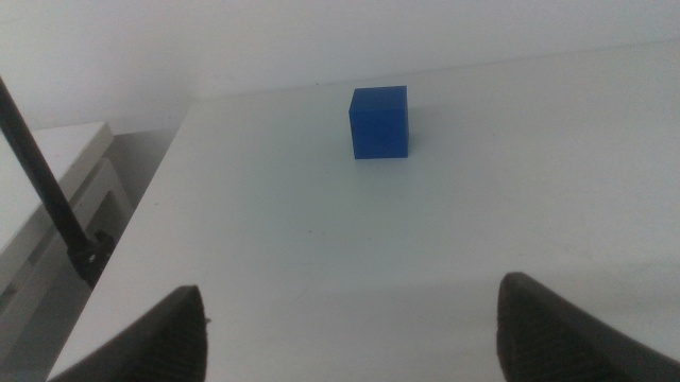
Does the TCP fall short of the blue cube after 20 centimeters along its heading? Reply YES or NO.
Answer: YES
Give the horizontal offset in the image from the fingertips to the blue cube. Tell me briefly.
Answer: Looks like 3.1 centimeters right.
